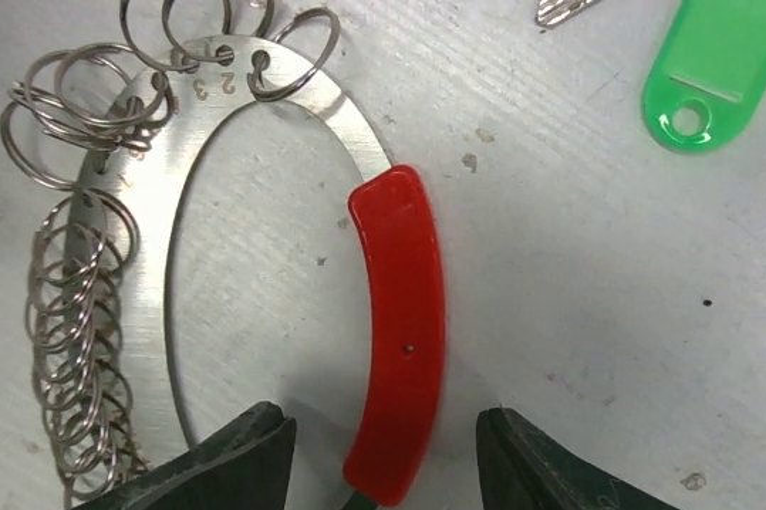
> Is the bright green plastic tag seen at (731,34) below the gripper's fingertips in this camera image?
no
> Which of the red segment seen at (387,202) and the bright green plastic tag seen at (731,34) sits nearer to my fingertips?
the red segment
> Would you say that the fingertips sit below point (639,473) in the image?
no
